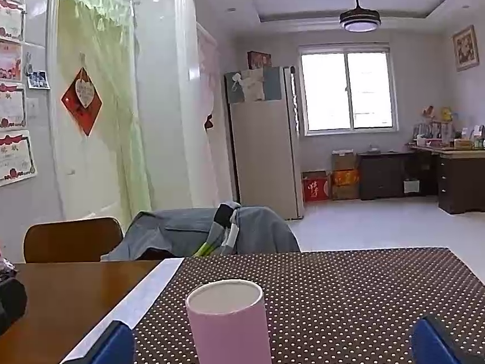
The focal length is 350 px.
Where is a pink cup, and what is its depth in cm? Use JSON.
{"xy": [238, 339], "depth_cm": 36.3}
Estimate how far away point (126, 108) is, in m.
2.191
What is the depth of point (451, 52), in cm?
407.5
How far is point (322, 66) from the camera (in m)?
4.719
